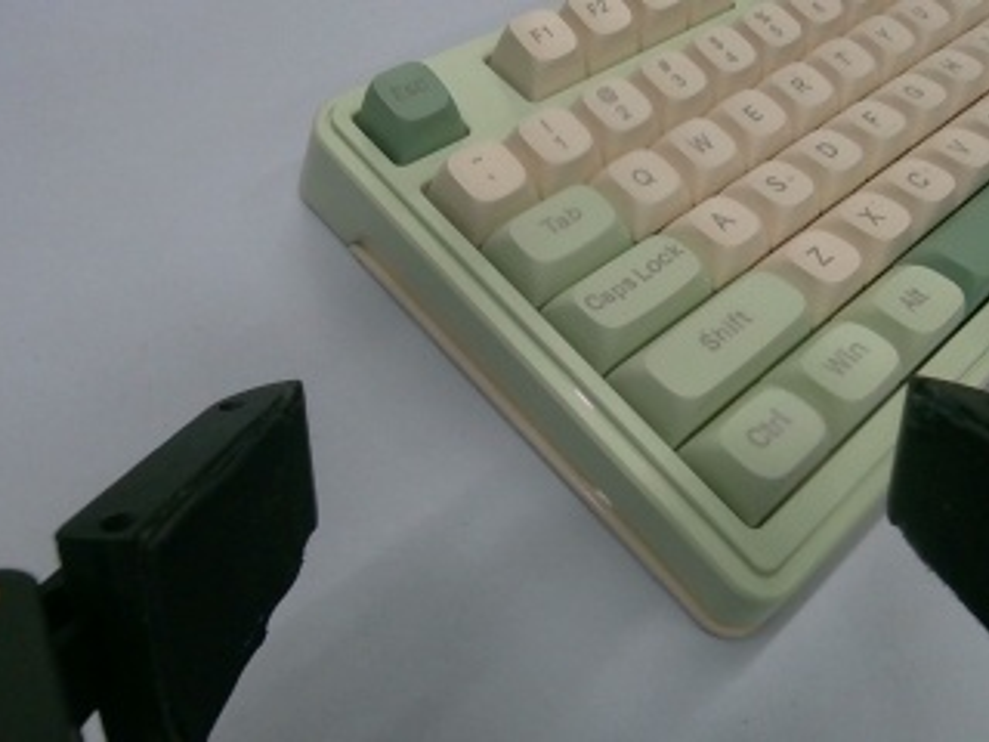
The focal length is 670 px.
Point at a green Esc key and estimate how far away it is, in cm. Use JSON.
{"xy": [409, 122], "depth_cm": 14.2}
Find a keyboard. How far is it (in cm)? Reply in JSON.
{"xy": [715, 211], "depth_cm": 14.2}
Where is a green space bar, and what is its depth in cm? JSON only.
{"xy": [984, 239], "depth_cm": 14.4}
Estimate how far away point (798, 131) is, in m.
0.16
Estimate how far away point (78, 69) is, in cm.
20.4
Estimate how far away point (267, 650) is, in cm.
11.8
